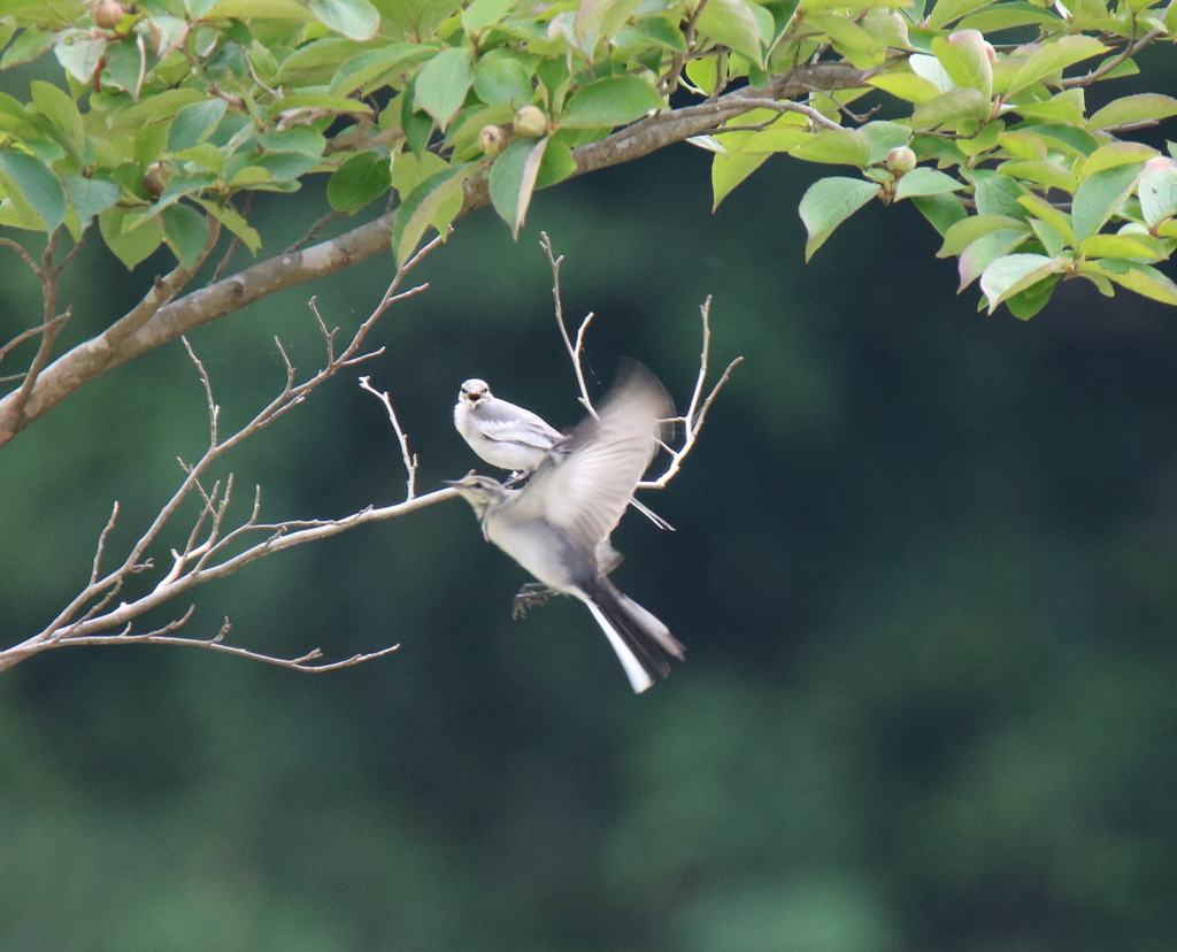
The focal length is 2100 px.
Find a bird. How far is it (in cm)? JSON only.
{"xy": [587, 515], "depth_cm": 92.6}
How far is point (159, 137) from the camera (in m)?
0.768
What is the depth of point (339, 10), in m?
0.736
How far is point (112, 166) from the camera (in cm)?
77.4
